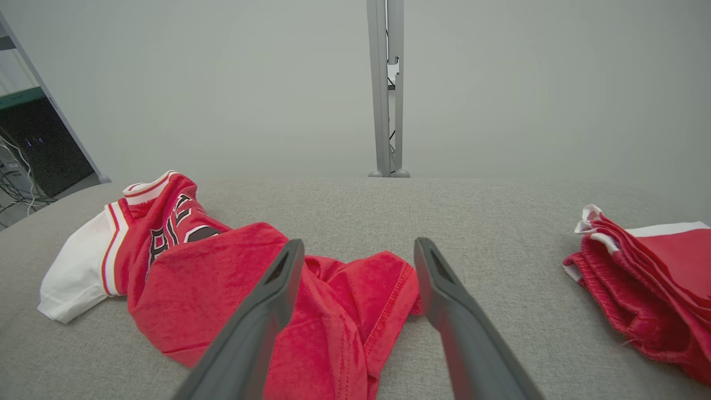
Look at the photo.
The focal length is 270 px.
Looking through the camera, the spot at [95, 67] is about 28.6 inches away.
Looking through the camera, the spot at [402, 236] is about 11.8 inches away.
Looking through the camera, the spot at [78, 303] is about 9.7 inches away.
